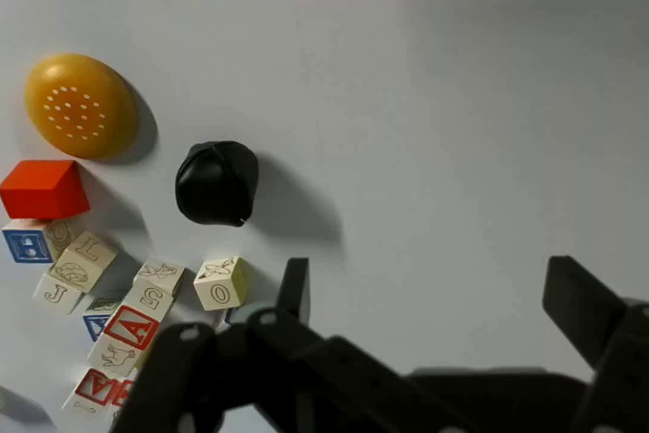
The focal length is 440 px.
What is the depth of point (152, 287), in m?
0.341
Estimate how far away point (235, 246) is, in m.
0.362
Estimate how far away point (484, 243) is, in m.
0.363
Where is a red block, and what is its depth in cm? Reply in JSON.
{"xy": [42, 189], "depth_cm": 29.8}
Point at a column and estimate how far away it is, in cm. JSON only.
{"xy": [133, 328], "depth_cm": 34.7}
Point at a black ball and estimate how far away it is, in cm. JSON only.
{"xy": [216, 184], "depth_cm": 28.3}
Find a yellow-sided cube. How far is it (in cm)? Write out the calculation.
Position in the image: (220, 283)
Edge pixels: (194, 287), (245, 281)
Size in the image = √((245 - 194)² + (287 - 281)²) = 51 px
Real size ≈ 3.9 cm
Distance = focal length × real size / size in the image = 440 × 3.9 / 51 = 33.6 cm
